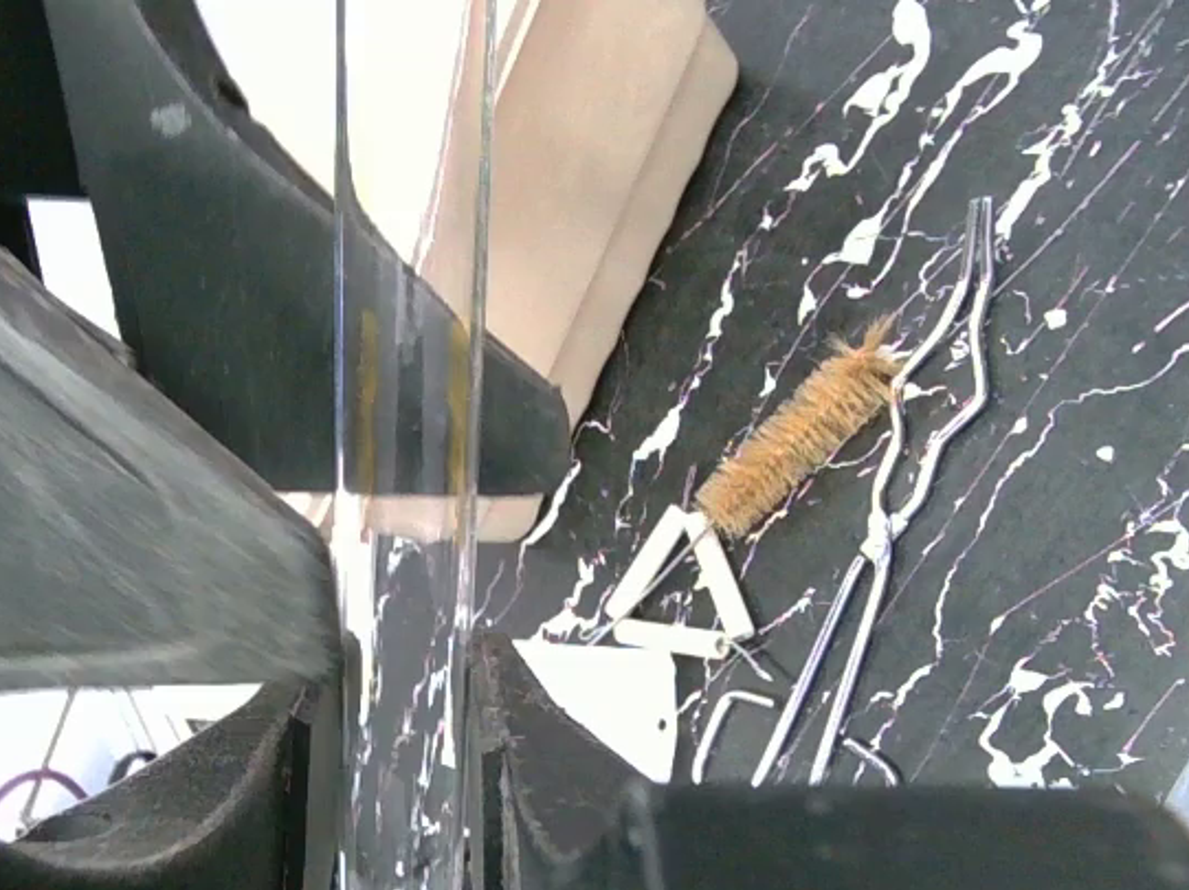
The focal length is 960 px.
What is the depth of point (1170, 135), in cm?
29.2
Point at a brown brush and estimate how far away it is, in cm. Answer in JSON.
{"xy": [845, 394], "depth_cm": 34.0}
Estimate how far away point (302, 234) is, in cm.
13.9
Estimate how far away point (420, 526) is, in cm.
11.7
